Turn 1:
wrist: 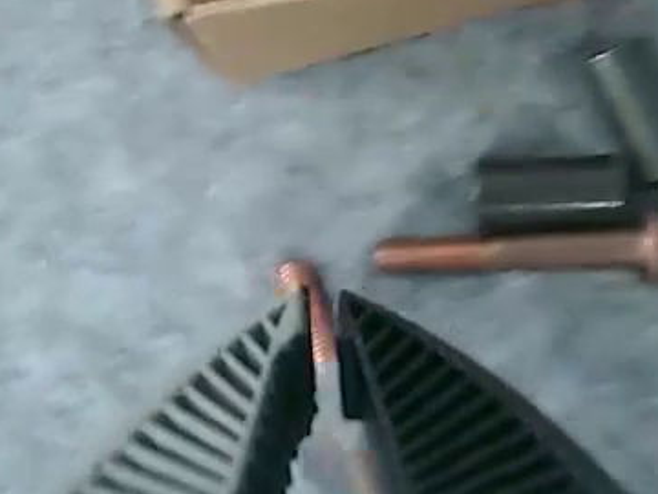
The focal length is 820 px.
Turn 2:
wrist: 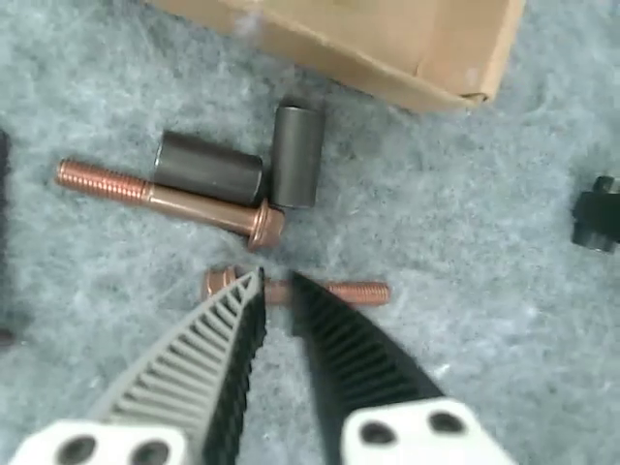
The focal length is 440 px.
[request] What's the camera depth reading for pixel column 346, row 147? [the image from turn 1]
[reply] It's about 204 mm away.
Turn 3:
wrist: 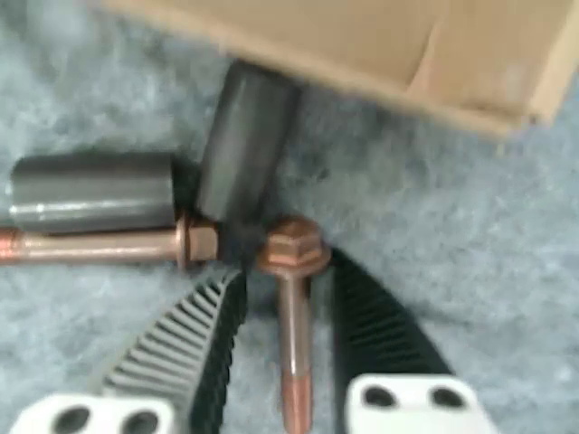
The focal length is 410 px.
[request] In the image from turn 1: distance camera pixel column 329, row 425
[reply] Around 196 mm.
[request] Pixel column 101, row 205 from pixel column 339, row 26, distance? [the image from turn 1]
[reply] About 78 mm apart.
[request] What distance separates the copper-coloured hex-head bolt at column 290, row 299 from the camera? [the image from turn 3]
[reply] Somewhere near 112 mm.
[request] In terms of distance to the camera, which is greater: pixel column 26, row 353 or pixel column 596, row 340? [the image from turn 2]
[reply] My answer is pixel column 596, row 340.
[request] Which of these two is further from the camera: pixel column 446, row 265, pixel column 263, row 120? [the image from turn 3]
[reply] I think pixel column 446, row 265.
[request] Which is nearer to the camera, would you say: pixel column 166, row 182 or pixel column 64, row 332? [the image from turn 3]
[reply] Pixel column 166, row 182 is in front.
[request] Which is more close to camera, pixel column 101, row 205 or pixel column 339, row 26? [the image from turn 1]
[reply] I'd say pixel column 339, row 26.
